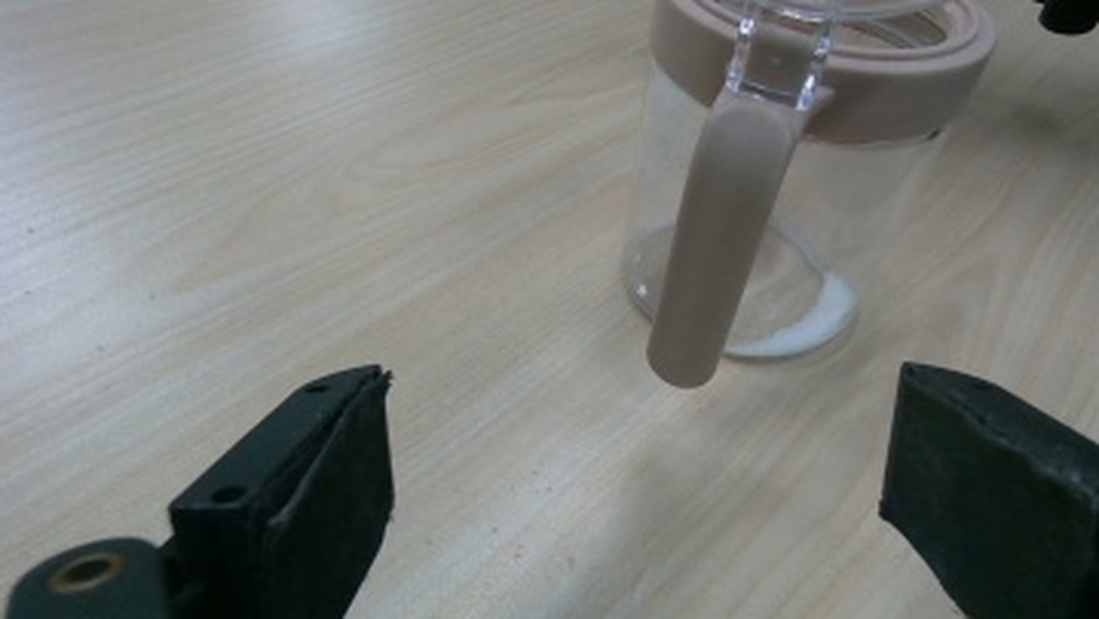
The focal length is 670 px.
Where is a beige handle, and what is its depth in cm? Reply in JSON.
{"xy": [751, 130], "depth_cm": 12.5}
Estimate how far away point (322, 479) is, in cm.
7.4
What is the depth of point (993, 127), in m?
0.321
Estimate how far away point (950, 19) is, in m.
0.158
